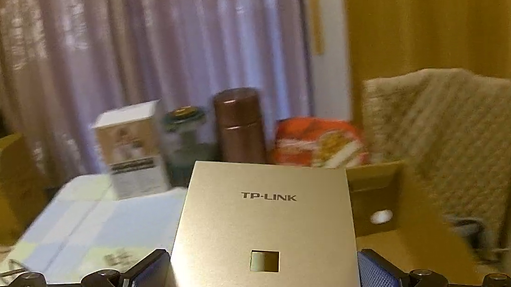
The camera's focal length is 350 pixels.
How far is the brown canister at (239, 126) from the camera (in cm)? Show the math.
Physical size: about 9.5 cm
Opposite edges: (217, 130), (262, 124)
Apparent size = sqrt((262 - 217)^2 + (130 - 124)^2) = 45 px
Distance = focal length * physical size / apparent size = 350 * 9.5 / 45 = 73.9 cm
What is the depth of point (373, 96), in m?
0.720
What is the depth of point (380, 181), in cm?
50.9
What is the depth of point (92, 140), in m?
1.771
